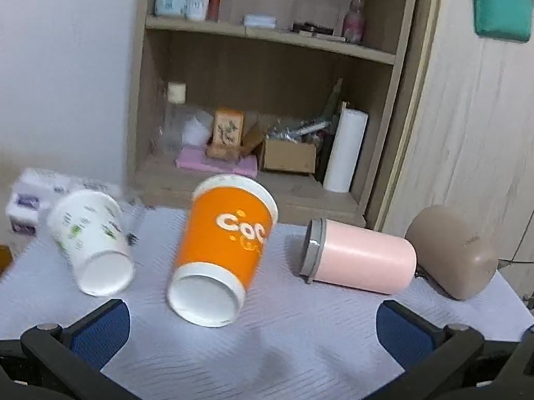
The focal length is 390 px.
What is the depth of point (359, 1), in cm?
80.4
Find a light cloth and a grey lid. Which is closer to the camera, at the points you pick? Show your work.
Light cloth: pixel (244, 359), depth ≈ 28.5 cm
Grey lid: pixel (315, 249), depth ≈ 36.2 cm
Compare the depths: 28.5 < 36.2
Closer: light cloth
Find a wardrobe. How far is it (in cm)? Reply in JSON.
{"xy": [503, 100], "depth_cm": 60.1}
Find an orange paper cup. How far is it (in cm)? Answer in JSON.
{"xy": [223, 246], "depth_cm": 30.7}
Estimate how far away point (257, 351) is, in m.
0.295
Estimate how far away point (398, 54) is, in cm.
63.3
